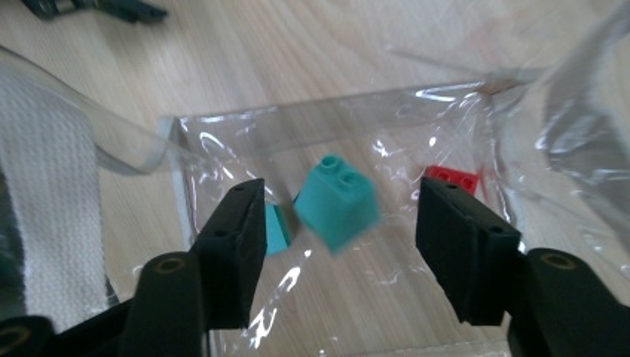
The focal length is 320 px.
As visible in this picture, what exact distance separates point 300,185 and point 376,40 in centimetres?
11.8

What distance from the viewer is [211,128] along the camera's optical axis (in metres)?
0.24

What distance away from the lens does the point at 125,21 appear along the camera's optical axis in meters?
0.24

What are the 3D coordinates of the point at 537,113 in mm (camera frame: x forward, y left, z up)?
(232, -161, 47)

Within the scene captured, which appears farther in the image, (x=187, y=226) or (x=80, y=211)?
(x=187, y=226)

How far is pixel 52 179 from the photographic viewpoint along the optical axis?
0.11m

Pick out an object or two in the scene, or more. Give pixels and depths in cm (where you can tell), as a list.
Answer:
- red brick (452, 177)
- blurred teal brick (338, 203): 19.5 cm

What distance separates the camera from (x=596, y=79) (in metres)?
0.23

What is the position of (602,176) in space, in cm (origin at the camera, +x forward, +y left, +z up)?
(23.4, -21.0, 0.2)

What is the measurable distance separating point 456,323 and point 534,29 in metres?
0.22

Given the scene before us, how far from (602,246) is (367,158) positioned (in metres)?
0.18

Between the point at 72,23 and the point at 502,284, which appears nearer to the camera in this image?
the point at 502,284

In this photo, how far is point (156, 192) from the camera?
0.798 feet

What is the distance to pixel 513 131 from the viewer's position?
233mm

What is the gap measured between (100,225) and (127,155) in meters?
0.14

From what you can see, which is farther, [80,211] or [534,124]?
[534,124]

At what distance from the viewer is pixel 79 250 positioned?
0.12 meters

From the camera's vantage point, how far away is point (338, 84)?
0.769ft
